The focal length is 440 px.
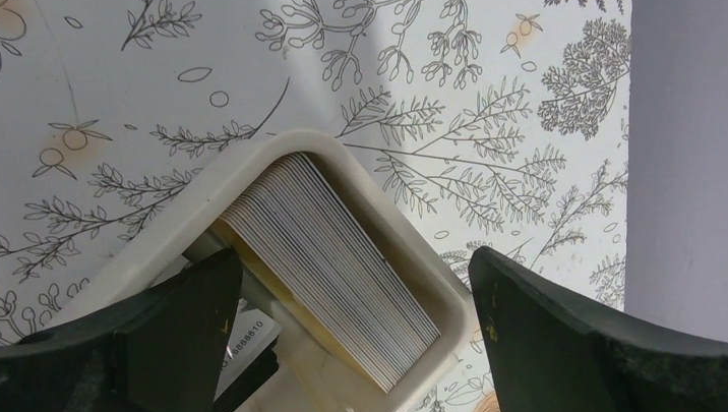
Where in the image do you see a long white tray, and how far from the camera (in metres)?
[301, 141], 0.117 metres

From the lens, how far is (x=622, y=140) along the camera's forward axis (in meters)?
0.250

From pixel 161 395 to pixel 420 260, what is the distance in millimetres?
80

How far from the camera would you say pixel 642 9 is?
8.99 inches

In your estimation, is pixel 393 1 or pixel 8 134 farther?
pixel 393 1

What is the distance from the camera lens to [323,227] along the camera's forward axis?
13.0cm

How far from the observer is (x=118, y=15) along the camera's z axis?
0.443ft

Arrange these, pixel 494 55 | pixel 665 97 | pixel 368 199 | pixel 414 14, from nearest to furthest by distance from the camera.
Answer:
pixel 368 199 → pixel 414 14 → pixel 494 55 → pixel 665 97

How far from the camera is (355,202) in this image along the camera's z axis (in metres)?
0.130

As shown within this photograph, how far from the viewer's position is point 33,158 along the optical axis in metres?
0.136

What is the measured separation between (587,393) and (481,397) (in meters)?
0.204

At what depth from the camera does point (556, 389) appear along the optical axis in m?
0.085

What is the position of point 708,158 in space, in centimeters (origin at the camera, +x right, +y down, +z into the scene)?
(18.5, -2.6, 23.7)

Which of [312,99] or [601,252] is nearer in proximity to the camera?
[312,99]

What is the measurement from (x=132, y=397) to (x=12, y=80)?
0.356ft

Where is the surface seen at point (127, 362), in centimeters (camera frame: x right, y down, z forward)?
(-4.1, 2.7, 7.5)

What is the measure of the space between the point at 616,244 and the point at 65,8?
29.7cm

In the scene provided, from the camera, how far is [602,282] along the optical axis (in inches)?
10.93
